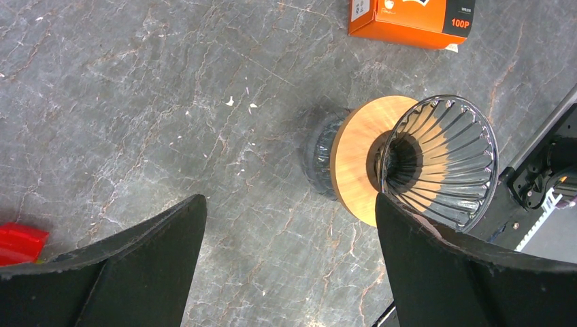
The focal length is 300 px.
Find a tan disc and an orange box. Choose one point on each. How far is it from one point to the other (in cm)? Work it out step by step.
Tan disc: at (361, 135), depth ≈ 25.2 cm
Orange box: at (427, 24), depth ≈ 32.0 cm
Gap in the image plane ≈ 15.7 cm
Depth gap = 32.0 − 25.2 = 6.8 cm
Straight-line distance = √(gap in the image plane² + depth gap²) = √(15.7² + 6.8²) = 17.1 cm
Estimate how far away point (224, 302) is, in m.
0.34
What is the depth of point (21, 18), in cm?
25.5
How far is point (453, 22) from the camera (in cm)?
33.1
